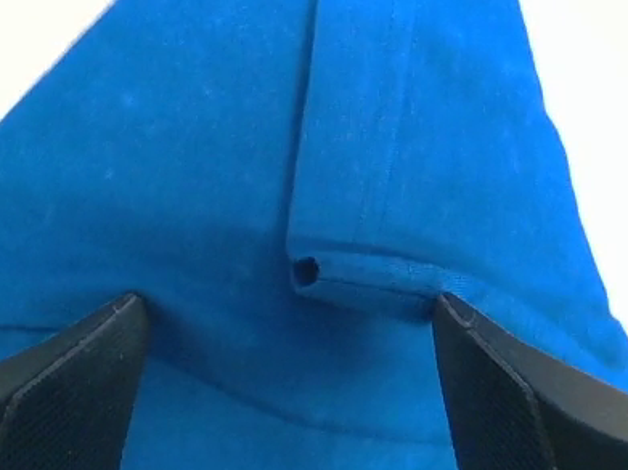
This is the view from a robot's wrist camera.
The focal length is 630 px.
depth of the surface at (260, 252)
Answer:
The camera is 15.0 cm from the surface at (260, 252).
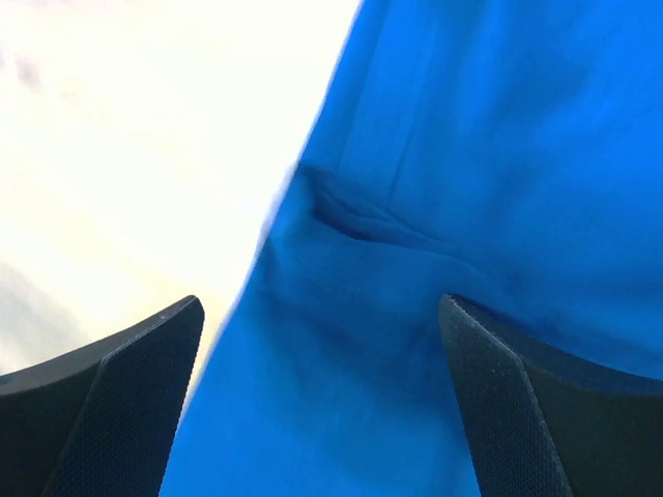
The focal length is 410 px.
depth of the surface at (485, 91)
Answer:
The camera is 14.8 cm from the surface at (485, 91).
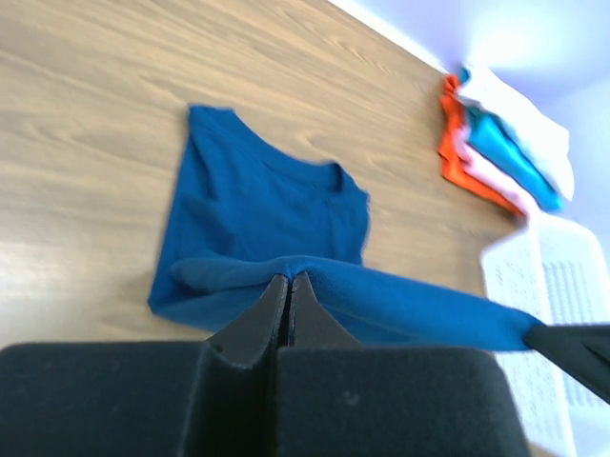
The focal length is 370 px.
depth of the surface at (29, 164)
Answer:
The camera is 28.0 cm from the surface at (29, 164).
